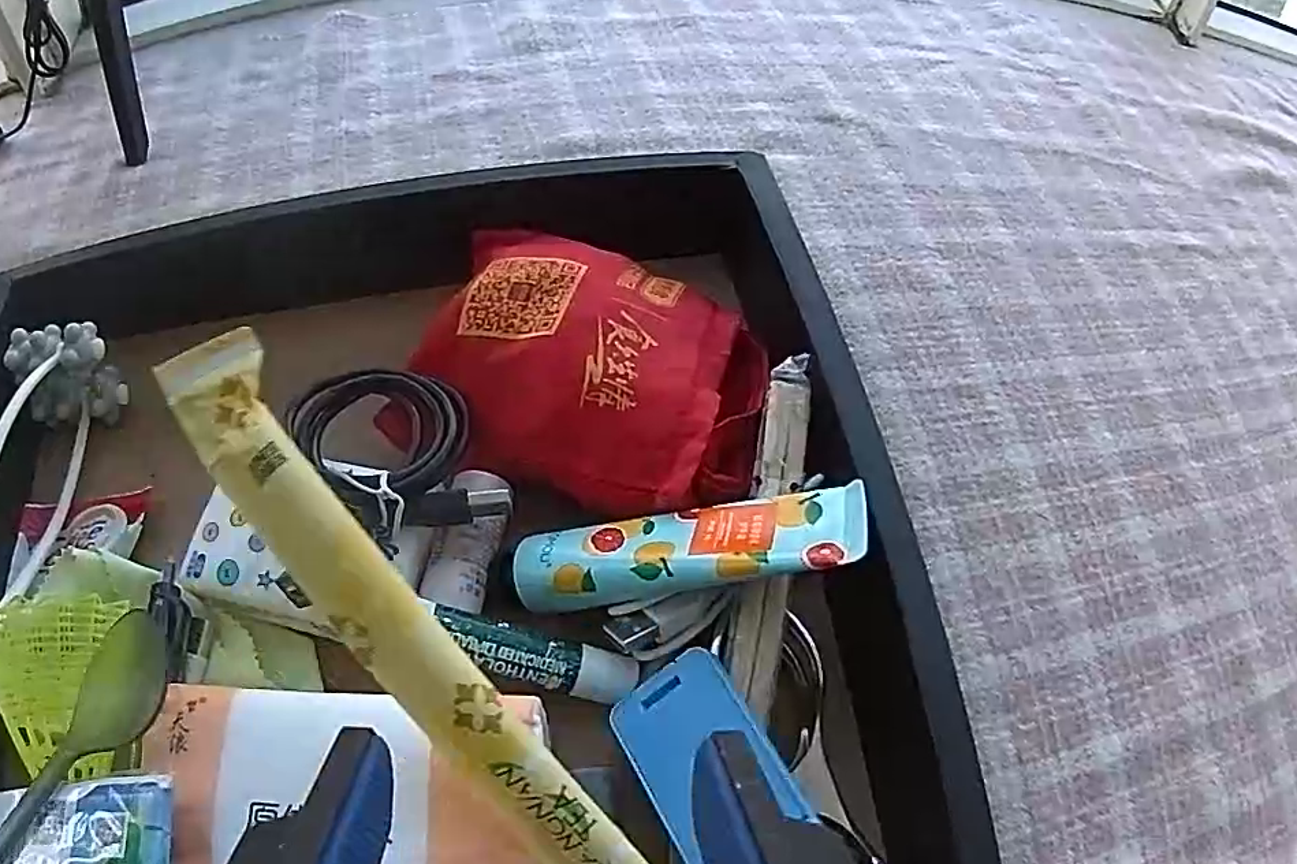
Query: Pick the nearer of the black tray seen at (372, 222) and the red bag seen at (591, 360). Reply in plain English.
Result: The red bag is in front.
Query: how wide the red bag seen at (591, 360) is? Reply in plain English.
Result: I'd put it at 113mm.
